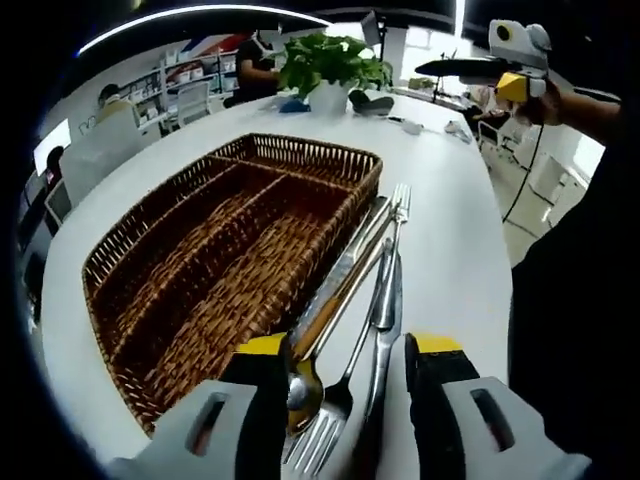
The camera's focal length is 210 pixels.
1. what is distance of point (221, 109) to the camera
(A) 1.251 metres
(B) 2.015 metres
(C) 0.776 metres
B
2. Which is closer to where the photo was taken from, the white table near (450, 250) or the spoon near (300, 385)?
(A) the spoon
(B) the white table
A
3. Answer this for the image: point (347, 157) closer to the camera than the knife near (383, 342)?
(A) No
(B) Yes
A
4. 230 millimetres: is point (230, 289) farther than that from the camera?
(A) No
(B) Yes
A
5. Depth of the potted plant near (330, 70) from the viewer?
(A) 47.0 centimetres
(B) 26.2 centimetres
A
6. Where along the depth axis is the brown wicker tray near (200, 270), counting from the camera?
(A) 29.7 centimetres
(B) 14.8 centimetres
B
